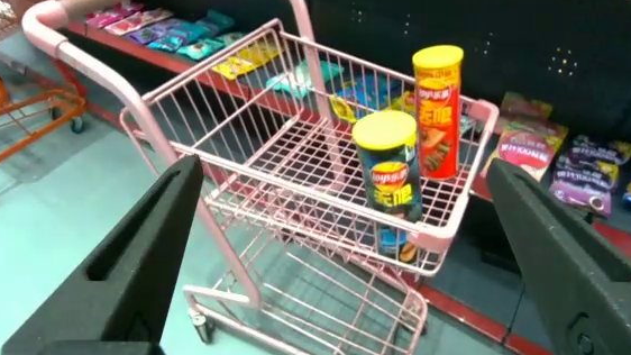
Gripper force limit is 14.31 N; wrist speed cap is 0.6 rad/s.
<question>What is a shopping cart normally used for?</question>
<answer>carrying goods while shopping</answer>
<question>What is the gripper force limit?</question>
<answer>14.31 N</answer>
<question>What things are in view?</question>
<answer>A pink shopping cart, two canisters with yellow lids, colorful snack bags on shelves, part of an orange cart and dark gripper fingers.</answer>
<question>Find the distance between the spot at x=298, y=342 and the camera. (in inches) A rough figure will do.</question>
<answer>40</answer>
<question>depth from camera for the spot at x=411, y=280
(in inches) A rough figure will do.</question>
<answer>42</answer>
<question>Along the viewing direction, how far away is the pink cart at x=45, y=23, in inches? A rough figure will do.</question>
<answer>19</answer>
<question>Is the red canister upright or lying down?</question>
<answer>upright</answer>
